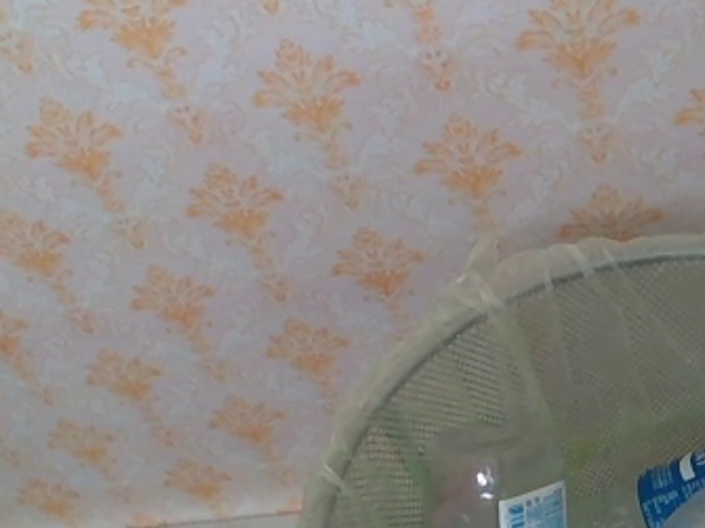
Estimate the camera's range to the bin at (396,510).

34.4 centimeters

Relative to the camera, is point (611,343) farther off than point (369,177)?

Nope

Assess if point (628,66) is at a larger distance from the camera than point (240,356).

Nope

